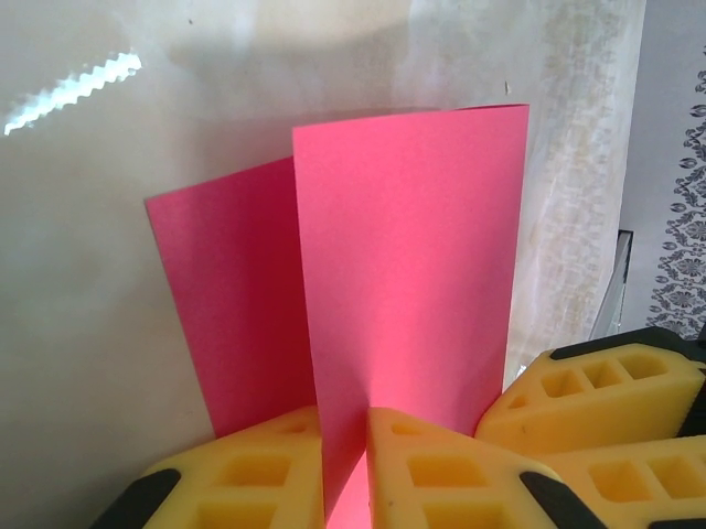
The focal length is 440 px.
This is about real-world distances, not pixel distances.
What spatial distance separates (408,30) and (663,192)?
1.789 ft

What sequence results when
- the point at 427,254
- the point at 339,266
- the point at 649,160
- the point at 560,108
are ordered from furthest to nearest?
1. the point at 649,160
2. the point at 560,108
3. the point at 427,254
4. the point at 339,266

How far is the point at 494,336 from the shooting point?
14.1cm

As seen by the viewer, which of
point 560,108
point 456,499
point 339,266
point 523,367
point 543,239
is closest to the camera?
point 456,499

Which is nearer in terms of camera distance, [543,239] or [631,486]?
[631,486]

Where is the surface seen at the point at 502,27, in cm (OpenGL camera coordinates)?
(5.0, 7.7, -13.6)

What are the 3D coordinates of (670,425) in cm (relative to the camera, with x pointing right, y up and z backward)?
(7.4, -3.6, -9.8)

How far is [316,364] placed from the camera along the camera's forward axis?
0.08m

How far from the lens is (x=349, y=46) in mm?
84

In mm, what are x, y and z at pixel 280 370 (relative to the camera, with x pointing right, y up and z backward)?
(-13, -21, -87)

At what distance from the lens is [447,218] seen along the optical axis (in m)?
0.11

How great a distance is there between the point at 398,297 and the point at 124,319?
0.06 meters

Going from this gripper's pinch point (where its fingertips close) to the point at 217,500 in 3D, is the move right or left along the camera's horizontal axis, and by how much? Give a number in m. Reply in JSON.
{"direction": "left", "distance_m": 0.018}

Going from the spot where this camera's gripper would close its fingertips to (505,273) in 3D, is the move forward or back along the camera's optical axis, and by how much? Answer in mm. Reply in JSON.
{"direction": "forward", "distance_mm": 45}

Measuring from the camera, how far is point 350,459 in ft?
0.29

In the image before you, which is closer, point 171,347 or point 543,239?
point 171,347

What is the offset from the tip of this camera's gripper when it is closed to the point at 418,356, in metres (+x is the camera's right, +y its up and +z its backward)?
(0.017, 0.012, -0.016)

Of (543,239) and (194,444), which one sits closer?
(194,444)

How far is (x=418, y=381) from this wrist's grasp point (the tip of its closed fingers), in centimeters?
2.6

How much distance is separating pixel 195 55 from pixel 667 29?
0.52m

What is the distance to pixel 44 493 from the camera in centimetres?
5.7

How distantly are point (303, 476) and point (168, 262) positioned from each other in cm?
3.7

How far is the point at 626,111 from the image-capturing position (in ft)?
1.14

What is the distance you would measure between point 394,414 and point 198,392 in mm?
37

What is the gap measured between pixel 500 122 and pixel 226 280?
3.46 inches

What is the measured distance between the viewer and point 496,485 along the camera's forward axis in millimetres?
60

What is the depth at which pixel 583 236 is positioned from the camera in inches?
12.13
